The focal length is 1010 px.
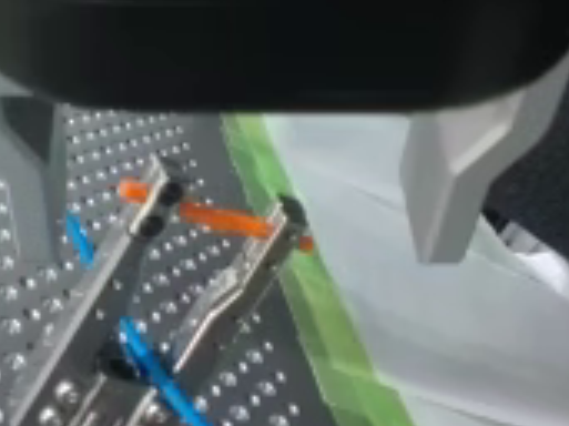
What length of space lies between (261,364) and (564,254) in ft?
1.565

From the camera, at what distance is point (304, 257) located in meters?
0.571

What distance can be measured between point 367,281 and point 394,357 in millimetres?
75

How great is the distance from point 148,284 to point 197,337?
0.915 ft

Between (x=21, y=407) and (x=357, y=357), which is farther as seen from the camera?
(x=357, y=357)

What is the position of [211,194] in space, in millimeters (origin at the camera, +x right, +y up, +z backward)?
(-42, 10, -577)

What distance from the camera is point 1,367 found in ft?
1.189

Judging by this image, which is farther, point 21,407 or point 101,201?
point 101,201

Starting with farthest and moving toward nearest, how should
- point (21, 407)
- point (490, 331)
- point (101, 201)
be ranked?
point (490, 331) → point (101, 201) → point (21, 407)

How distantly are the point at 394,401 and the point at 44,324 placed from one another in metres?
0.184

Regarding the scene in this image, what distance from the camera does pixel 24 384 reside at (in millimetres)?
188

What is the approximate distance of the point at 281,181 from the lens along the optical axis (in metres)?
0.647

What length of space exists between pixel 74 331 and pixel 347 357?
1.108 feet

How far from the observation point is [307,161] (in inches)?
28.07

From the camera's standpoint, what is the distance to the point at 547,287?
2.632 ft

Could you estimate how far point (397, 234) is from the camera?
69.7 centimetres

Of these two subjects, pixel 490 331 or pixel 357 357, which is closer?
pixel 357 357

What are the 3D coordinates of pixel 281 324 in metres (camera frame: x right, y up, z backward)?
(-0.002, -0.054, -0.498)

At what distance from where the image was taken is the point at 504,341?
647 millimetres

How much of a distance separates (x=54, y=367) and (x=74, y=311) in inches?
0.47

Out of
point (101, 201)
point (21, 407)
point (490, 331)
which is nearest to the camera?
point (21, 407)

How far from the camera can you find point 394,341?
555 millimetres

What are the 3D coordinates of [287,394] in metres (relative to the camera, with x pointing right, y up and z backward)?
(0.001, -0.080, -0.452)
